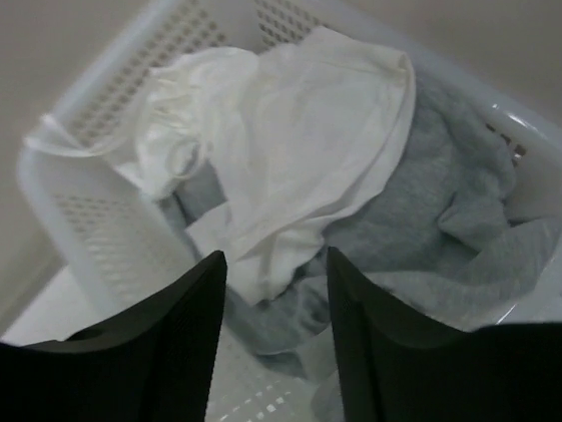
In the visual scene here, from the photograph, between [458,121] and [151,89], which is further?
[151,89]

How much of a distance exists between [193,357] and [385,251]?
179mm

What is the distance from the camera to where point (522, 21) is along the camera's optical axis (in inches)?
6.75

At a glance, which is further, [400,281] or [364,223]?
[364,223]

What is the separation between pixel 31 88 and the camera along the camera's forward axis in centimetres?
30.5

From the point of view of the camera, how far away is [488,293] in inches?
7.84

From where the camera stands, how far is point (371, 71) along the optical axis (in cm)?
26.2

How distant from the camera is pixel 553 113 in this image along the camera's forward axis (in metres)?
0.200

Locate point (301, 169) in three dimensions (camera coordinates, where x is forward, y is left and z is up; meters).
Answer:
(0.278, -0.014, 0.029)

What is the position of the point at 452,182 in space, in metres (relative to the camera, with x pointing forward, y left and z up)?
(0.249, -0.110, 0.018)

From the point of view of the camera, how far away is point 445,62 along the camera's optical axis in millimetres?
234

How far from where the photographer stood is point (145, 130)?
1.198 feet

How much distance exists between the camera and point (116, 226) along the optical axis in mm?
357

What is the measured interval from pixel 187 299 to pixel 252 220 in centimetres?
20.8

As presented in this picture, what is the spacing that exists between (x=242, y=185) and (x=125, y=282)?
116 mm

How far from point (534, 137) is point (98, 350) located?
23.4cm

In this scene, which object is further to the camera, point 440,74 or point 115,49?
point 115,49

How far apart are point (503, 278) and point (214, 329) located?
0.156 metres

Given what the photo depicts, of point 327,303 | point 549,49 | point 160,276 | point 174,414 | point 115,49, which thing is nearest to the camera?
point 174,414

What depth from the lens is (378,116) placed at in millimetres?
254

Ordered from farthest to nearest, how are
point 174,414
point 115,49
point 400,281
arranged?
point 115,49 → point 400,281 → point 174,414

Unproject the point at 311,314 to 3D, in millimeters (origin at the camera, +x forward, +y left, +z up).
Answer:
(259, -20, -68)

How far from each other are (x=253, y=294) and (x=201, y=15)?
0.242 m
